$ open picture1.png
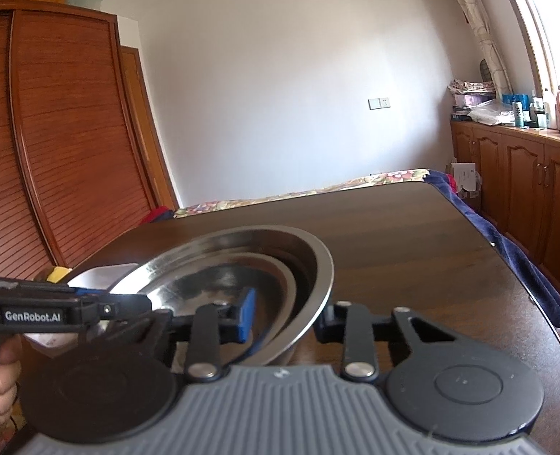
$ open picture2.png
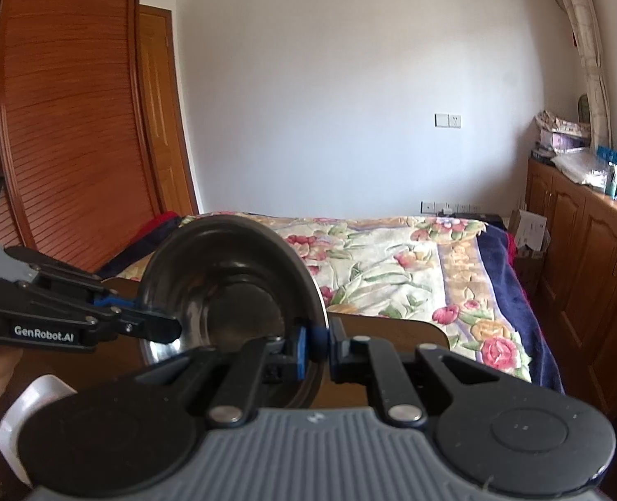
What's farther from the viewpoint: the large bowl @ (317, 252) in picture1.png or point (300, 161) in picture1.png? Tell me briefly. Point (300, 161) in picture1.png is more distant.
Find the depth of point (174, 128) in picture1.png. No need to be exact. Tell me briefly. Somewhere near 221 cm.
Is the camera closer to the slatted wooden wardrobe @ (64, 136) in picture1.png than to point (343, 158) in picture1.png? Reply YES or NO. YES
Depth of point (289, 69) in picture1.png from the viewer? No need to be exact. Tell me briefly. Around 184 cm.
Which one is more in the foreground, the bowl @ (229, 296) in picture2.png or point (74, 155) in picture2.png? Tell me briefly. It looks like the bowl @ (229, 296) in picture2.png is nearer.
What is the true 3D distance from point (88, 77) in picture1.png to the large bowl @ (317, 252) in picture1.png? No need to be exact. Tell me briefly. Approximately 146 cm.
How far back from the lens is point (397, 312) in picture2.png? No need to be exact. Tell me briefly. It's 80 cm away.
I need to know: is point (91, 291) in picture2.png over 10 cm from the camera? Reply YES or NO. YES
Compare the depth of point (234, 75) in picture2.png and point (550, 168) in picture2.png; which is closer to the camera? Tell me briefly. Looks like point (550, 168) in picture2.png.
